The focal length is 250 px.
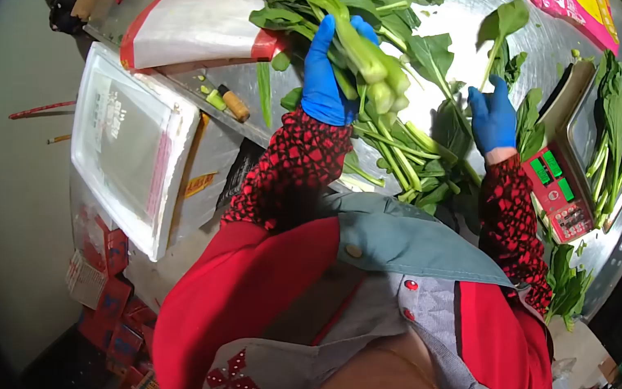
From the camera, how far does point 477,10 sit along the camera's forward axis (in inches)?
11.65

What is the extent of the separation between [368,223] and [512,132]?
0.233 m

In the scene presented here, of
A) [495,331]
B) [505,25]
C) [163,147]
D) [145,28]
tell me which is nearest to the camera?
[495,331]

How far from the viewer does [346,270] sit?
20.3 cm

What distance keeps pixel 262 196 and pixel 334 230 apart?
11.3 centimetres

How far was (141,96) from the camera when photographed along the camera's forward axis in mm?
476

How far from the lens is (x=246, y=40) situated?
37.8cm

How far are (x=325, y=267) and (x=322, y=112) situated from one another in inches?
6.32

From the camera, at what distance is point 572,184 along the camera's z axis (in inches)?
11.02

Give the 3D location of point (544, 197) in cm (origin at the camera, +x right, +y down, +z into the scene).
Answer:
(46.1, 2.1, 33.9)

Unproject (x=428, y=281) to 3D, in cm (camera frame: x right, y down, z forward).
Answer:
(10.4, 8.2, 20.1)

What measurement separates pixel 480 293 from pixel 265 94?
45.0 cm

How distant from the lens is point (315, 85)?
0.255 metres

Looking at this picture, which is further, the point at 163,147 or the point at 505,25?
the point at 163,147

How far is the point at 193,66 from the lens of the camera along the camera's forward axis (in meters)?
0.441

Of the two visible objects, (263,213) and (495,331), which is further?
(263,213)

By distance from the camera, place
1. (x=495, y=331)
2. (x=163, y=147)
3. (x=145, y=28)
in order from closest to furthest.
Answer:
(x=495, y=331)
(x=145, y=28)
(x=163, y=147)

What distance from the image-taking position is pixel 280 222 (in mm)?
315

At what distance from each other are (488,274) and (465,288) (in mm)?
37

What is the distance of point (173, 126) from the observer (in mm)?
466

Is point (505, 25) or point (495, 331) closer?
point (495, 331)

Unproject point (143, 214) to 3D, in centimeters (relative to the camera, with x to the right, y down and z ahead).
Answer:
(-46.3, 6.7, 58.0)

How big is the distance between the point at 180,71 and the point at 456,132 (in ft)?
1.871
